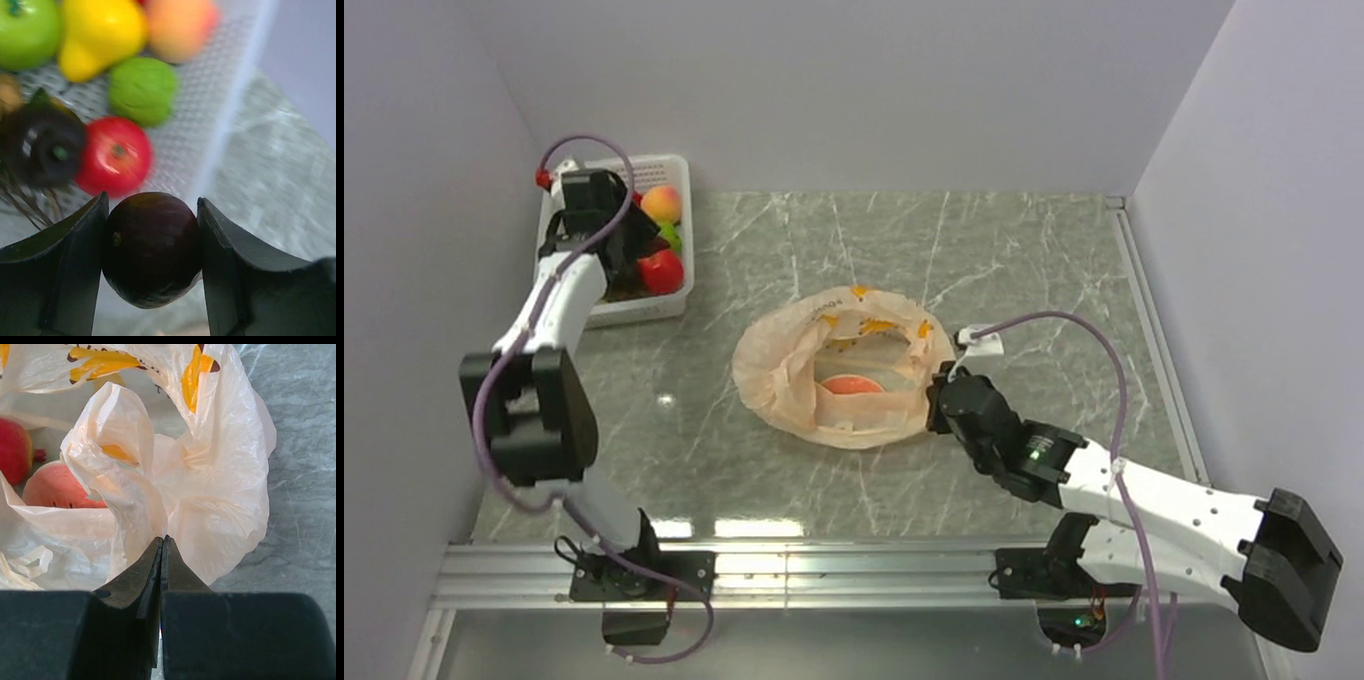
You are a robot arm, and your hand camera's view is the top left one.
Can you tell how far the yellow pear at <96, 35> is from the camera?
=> Looking through the camera, the yellow pear at <96, 35> is about 0.231 m away.
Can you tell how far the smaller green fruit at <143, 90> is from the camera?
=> Looking through the camera, the smaller green fruit at <143, 90> is about 0.246 m away.
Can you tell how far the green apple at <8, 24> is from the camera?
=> Looking through the camera, the green apple at <8, 24> is about 0.193 m away.
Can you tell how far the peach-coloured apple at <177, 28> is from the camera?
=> Looking through the camera, the peach-coloured apple at <177, 28> is about 0.257 m away.
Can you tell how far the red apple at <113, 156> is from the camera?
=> Looking through the camera, the red apple at <113, 156> is about 0.224 m away.
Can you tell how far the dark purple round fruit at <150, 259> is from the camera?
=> Looking through the camera, the dark purple round fruit at <150, 259> is about 0.111 m away.
